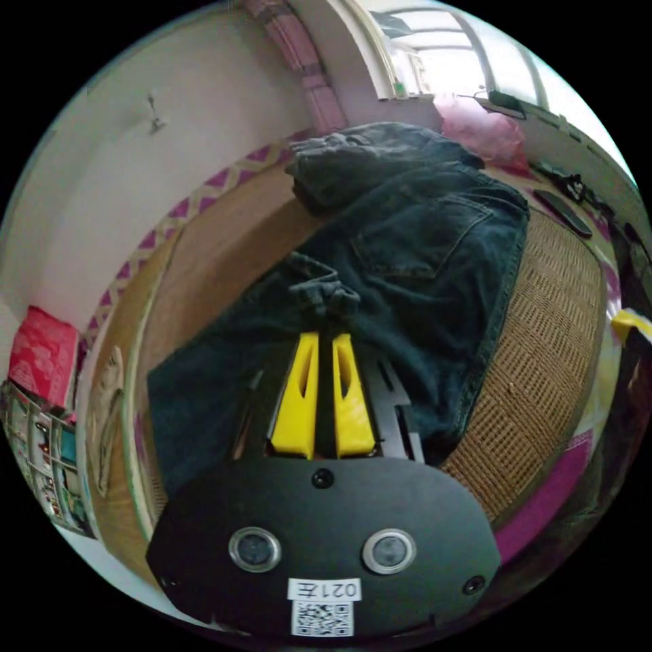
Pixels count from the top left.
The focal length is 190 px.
How far from the camera would you say the point at (x=311, y=160) is?

About 30.3 centimeters.

Can you measure the point at (x=194, y=202) to the point at (x=233, y=243)?

About 139.2 centimeters.

The point at (x=247, y=227) from the point at (x=392, y=164), distance?

About 43.4 centimeters.

Along the viewing direction, how far away is the point at (x=392, y=164)?

About 26.4 centimeters.

Along the viewing direction, how far away is the point at (x=247, y=227)?

About 49.9 centimeters.

